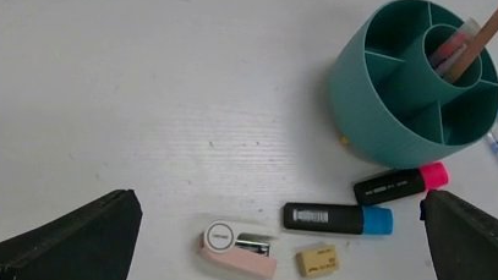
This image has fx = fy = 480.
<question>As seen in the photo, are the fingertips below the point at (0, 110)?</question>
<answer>yep</answer>
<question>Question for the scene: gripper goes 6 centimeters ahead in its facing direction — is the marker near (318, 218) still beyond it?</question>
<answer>yep</answer>
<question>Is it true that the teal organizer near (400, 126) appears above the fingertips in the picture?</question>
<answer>yep</answer>
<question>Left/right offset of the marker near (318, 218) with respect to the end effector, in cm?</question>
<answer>2 to the right</answer>
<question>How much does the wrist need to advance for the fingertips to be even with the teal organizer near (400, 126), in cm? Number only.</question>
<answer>18</answer>
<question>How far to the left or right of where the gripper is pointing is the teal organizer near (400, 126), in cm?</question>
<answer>9 to the right</answer>
